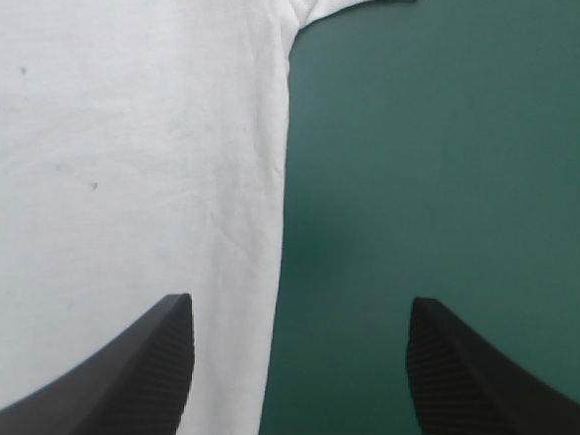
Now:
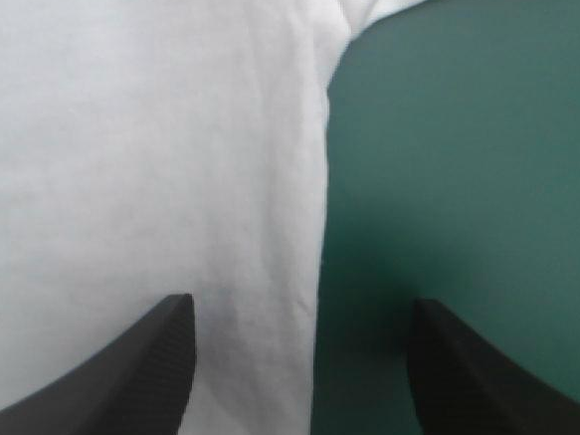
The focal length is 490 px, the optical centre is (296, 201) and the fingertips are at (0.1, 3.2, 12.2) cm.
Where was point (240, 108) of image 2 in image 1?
[240, 63]
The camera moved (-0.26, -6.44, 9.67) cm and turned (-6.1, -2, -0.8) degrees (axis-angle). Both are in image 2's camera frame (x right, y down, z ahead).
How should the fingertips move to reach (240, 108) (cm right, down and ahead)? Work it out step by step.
Same point in image 1: (240, 63)
Lens distortion: small
Corrected for the turn = (240, 63) rotated by (6.1, 2, 0.8) degrees = (258, 5)
Shift in y = 5 - 108 = -103 px
Pixels from centre = 5 - 201 = -196 px
Depth = (focal length * move down - pixels from centre * move ahead) / shift = (490 * (-6.44) - (-196) * 9.67) / (-103) = (-3155.6 - (-1895.32)) / (-103) = -1260.28 / (-103) = 12.2 cm
Right of the camera = (x - centre x) * depth / focal length = (240 - 296) * 12.2 / 490 = -1.4 cm
Down from the camera = (y - centre y) * depth / focal length = (108 - 201) * 12.2 / 490 = -2.3 cm
From the fingertips = (right, down, depth) - fingertips = (-1.4, -2.3, 12.2) - (0.1, 3.2, 12.2) = (-1.5, -5.5, 0.0) cm
Between the fingers? no
